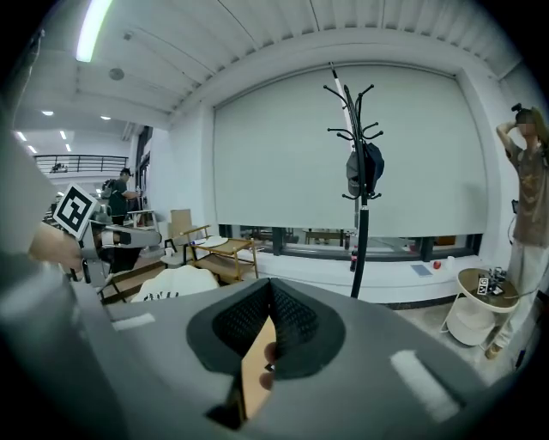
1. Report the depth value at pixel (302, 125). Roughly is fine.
44 in
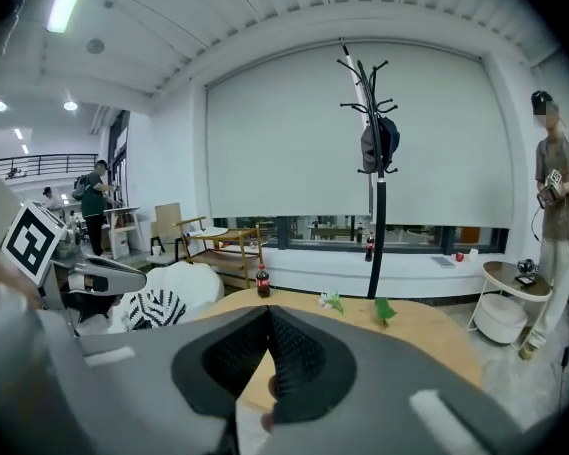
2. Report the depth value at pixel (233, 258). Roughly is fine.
47 in
